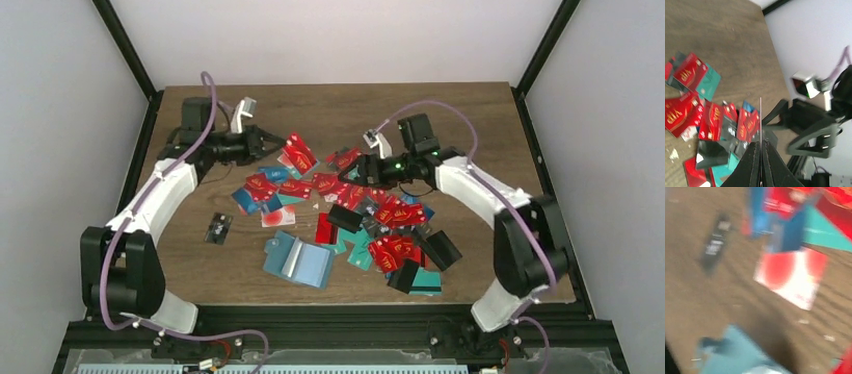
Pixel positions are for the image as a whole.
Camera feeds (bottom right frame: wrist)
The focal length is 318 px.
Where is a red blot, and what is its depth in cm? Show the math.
Location: (780, 268)
Opposite edges: (778, 253), (778, 288)
Span in pixels = 288 - 253 = 35 px
Real span ~ 3.8 cm
Depth = focal length * real span / span in pixels = 318 * 3.8 / 35 = 34.5 cm
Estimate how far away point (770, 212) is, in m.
0.353
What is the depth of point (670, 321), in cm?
52.9
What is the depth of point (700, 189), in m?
0.500
